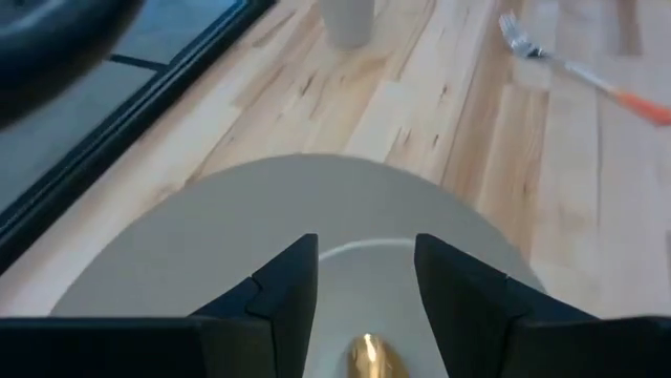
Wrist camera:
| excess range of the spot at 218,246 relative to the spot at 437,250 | 192 mm. |
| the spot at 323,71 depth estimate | 416 mm. |
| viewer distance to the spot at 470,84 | 374 mm. |
